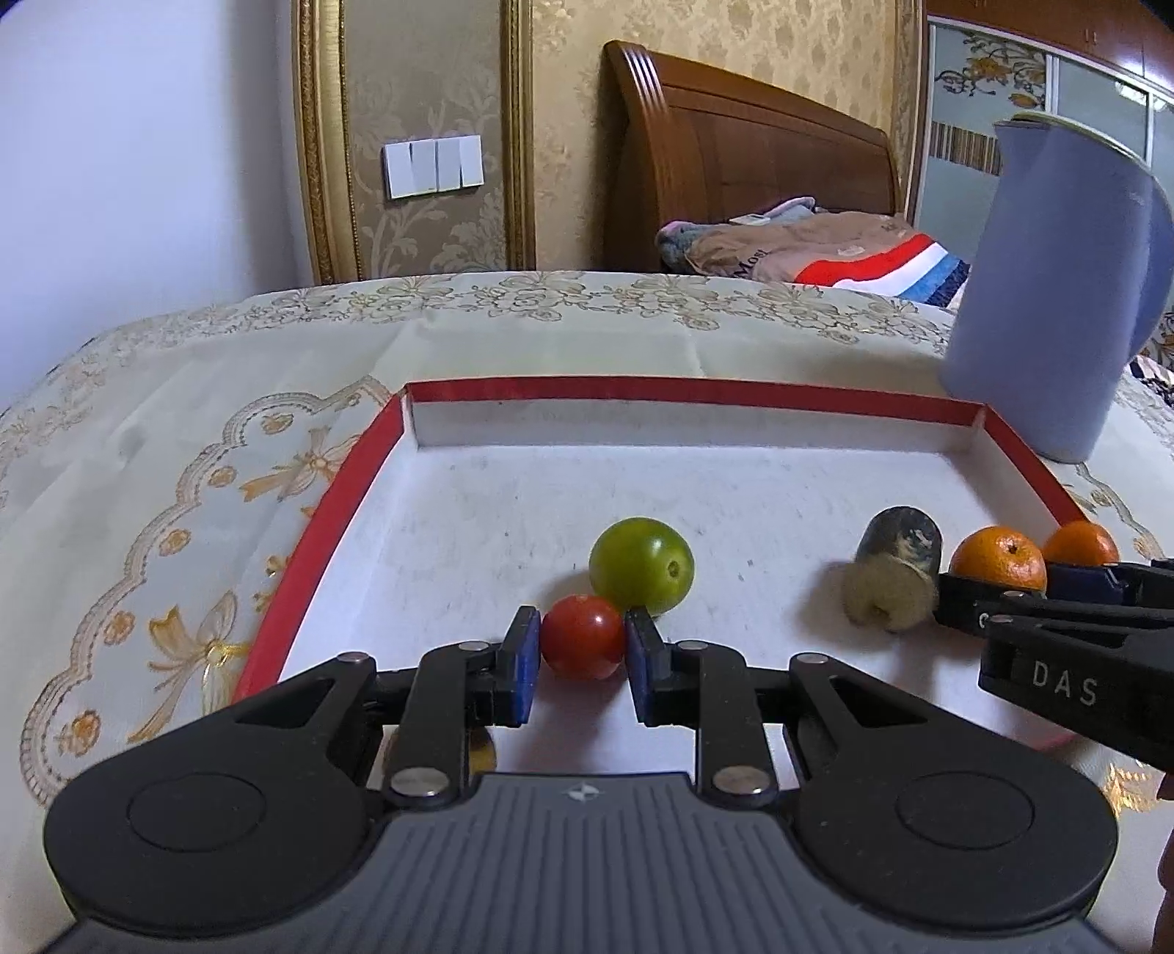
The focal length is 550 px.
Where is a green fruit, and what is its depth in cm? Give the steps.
Location: (642, 564)
Endpoints: (598, 537), (685, 595)
Size in the image = √((685 - 598)² + (595 - 537)²) = 105 px
Actual size ≈ 3.2 cm
Distance from the camera = focal length × actual size / size in the image = 550 × 3.2 / 105 = 16.8 cm
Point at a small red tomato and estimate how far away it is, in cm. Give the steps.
Location: (580, 637)
Endpoints: (582, 594), (582, 679)
Size in the image = 679 - 594 = 85 px
Actual size ≈ 2.3 cm
Distance from the camera = focal length × actual size / size in the image = 550 × 2.3 / 85 = 14.9 cm
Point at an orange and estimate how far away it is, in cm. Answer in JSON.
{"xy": [996, 555], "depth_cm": 16.0}
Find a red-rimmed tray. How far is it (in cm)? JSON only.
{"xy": [470, 505], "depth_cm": 23.1}
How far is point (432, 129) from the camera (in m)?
0.713
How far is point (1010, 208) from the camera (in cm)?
25.1
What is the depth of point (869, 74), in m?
1.624
